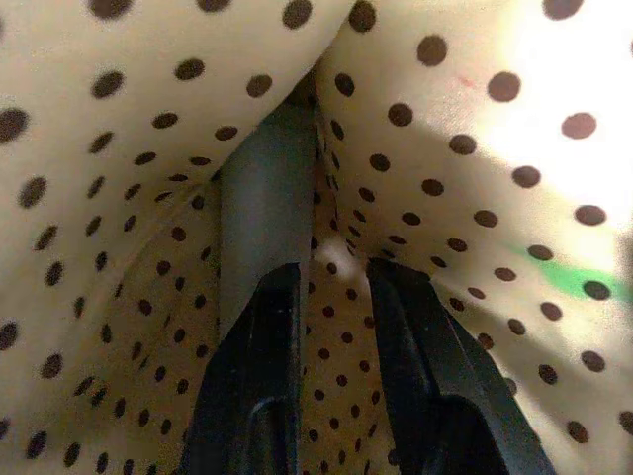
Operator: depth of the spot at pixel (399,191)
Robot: 78mm
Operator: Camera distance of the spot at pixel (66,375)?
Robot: 79mm
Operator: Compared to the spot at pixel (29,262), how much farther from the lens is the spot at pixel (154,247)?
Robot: 38mm
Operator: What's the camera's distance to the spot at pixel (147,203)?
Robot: 81mm
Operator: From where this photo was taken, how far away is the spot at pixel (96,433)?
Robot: 92mm
